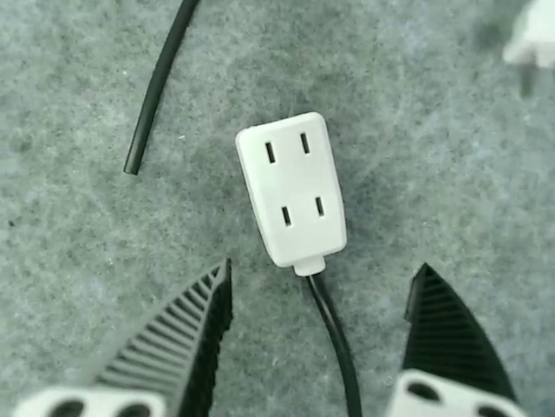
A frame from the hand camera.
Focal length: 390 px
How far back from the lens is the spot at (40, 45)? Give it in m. 0.141 m or so.
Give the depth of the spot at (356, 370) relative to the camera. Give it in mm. Maybe 155 mm.
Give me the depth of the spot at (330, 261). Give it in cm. Somewhere near 15.4 cm.
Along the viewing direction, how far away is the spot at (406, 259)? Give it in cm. I'd estimate 15.8 cm.
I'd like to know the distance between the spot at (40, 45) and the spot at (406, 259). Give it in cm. 15.9 cm or so.
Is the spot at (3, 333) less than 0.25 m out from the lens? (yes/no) yes
